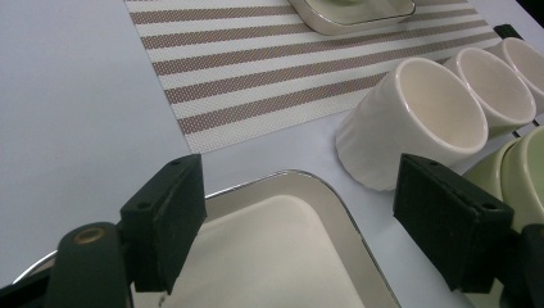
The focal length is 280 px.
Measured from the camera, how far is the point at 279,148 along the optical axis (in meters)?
0.183

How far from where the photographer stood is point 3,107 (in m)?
0.139

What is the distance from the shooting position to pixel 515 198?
0.430 feet

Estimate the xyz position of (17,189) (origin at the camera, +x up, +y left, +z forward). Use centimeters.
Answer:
(-1.6, 11.7, 12.6)

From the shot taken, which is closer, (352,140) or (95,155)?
(95,155)

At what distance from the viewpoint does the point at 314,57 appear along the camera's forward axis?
235 mm

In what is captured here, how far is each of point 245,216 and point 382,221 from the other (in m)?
0.095

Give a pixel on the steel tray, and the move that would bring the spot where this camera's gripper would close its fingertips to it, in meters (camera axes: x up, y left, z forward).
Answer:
(276,250), offset (-0.045, 0.007, 0.037)

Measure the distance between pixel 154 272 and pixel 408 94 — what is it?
17.5 cm

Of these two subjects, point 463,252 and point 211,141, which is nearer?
point 463,252

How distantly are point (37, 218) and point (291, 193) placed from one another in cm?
12.2

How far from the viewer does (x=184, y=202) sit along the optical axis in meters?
0.079

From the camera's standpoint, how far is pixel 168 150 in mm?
158

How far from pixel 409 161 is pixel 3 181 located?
0.172m

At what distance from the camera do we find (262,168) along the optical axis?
0.173m

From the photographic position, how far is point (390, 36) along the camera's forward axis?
11.41 inches

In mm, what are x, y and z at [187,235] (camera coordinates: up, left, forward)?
(-24, 25, 82)

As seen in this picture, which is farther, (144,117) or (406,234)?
(406,234)
